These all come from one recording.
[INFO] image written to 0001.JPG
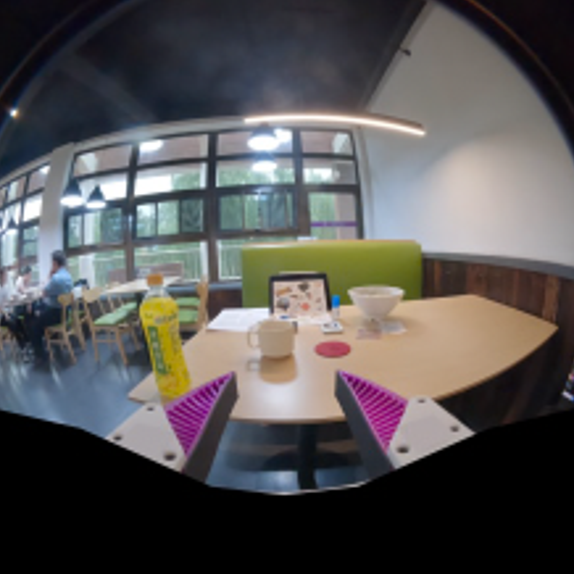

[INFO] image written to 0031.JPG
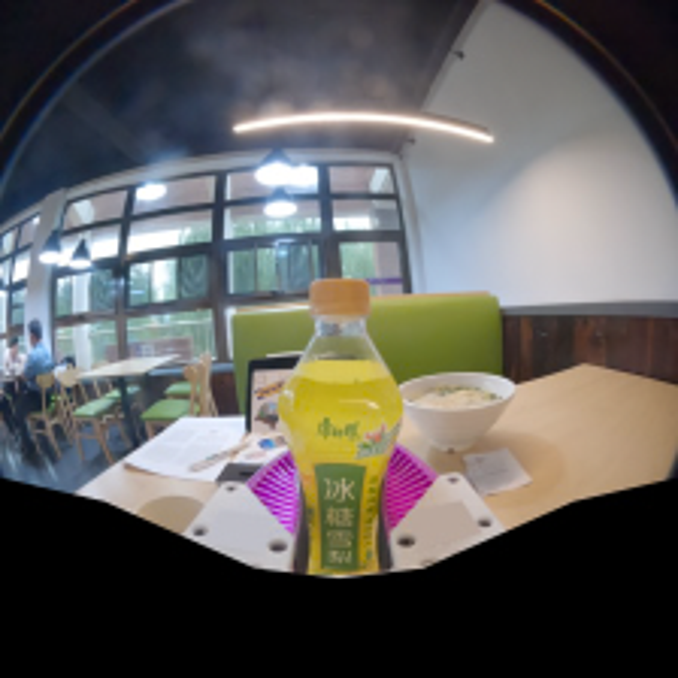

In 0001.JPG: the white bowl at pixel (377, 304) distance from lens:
64.8 cm
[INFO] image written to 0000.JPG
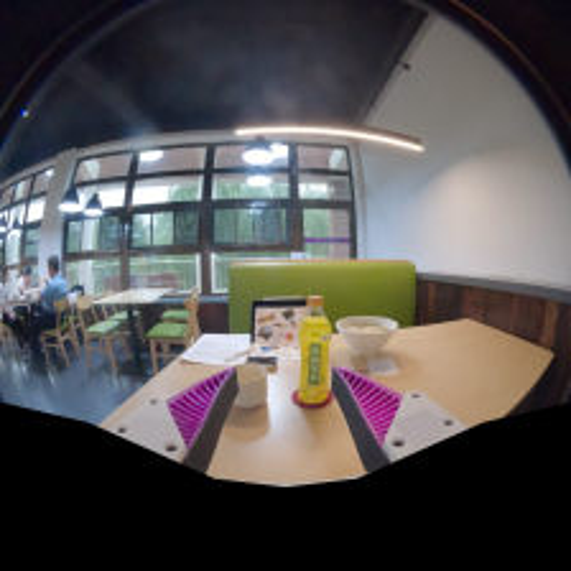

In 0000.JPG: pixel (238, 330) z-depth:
138.0 cm
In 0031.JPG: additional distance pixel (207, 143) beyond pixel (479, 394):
175.7 cm
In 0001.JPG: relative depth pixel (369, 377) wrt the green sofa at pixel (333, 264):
-108.6 cm
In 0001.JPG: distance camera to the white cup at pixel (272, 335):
49.6 cm
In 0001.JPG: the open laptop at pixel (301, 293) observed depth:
94.0 cm
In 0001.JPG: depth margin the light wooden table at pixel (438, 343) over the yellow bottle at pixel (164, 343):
15.7 cm
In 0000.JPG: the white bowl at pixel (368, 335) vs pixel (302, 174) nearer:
The white bowl at pixel (368, 335)
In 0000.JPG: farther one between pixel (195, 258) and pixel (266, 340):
Pixel (195, 258)
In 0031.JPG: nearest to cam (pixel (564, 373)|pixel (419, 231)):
Pixel (564, 373)
